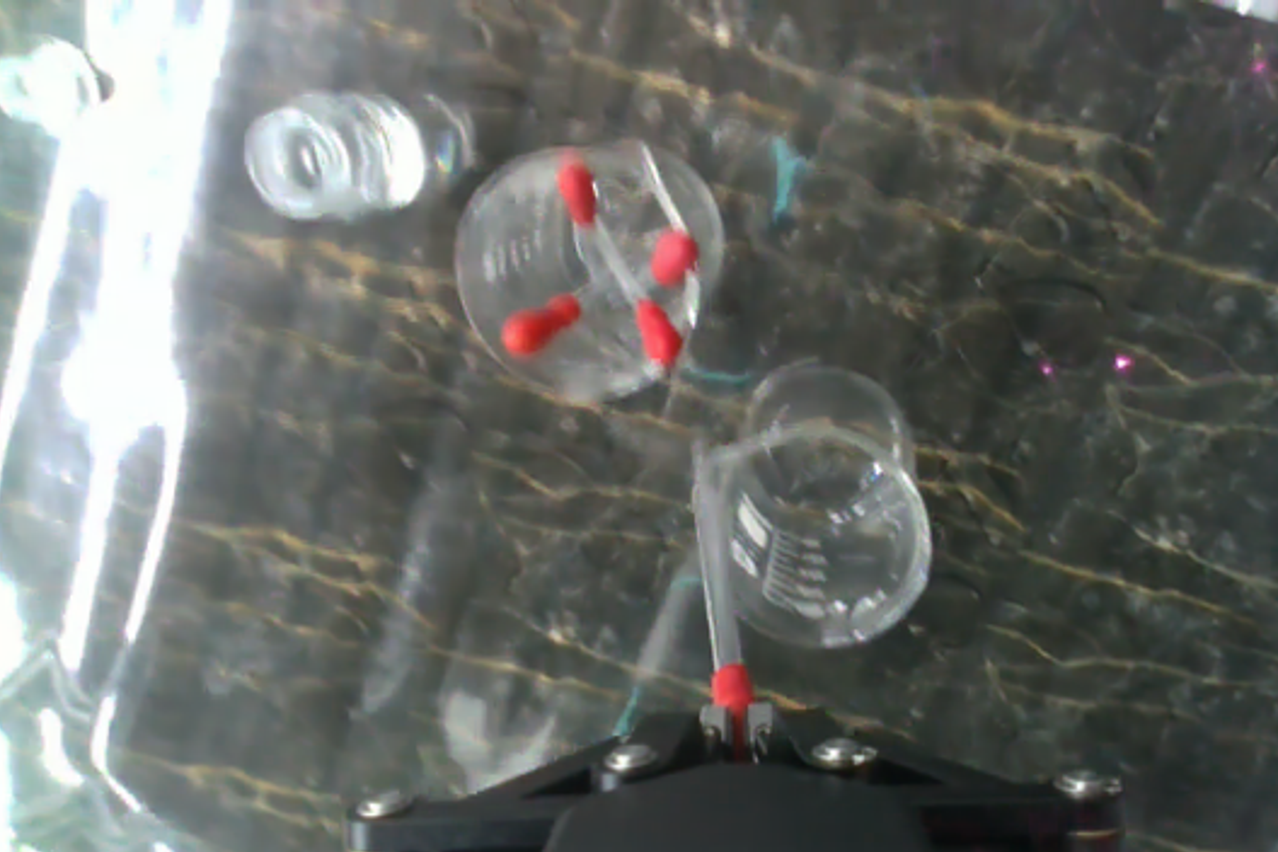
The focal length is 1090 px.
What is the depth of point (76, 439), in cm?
53.4
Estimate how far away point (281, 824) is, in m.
0.59
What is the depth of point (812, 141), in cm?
45.9
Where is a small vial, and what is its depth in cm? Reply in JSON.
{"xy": [320, 153], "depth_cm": 41.3}
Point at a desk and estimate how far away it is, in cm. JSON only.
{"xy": [1233, 364], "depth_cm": 46.9}
